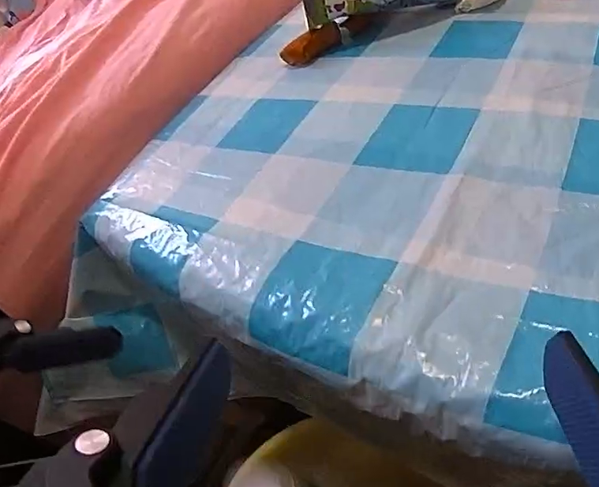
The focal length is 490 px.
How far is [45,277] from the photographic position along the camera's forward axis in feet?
1.132

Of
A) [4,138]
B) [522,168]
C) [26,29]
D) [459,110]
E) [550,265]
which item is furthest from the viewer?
[26,29]

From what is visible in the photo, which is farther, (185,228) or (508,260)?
(185,228)

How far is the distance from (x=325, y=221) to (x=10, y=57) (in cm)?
117.0

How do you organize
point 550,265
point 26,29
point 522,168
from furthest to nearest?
point 26,29 > point 522,168 > point 550,265

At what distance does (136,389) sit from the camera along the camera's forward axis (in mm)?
377

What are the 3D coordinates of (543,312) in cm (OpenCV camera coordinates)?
(8.8, 2.7, 16.0)

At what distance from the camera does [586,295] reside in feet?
0.512

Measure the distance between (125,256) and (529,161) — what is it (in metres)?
0.245

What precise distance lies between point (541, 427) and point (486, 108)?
18.0 centimetres

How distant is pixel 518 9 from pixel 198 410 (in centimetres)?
34.9

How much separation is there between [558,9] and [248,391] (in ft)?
1.275

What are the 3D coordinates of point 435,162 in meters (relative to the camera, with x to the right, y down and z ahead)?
(0.068, -0.041, 0.237)

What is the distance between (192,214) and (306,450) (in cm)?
22.1

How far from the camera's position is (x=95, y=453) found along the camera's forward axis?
3.14 inches

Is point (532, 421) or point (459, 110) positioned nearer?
point (532, 421)

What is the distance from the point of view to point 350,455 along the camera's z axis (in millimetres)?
420

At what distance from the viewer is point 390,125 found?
0.272m

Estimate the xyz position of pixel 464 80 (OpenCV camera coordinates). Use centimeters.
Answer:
(9.9, -10.0, 27.4)

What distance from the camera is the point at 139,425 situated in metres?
0.089

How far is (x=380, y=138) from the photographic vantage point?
10.52 inches

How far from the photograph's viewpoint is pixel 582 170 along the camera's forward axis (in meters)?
0.194

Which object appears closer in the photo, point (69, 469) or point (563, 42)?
point (69, 469)
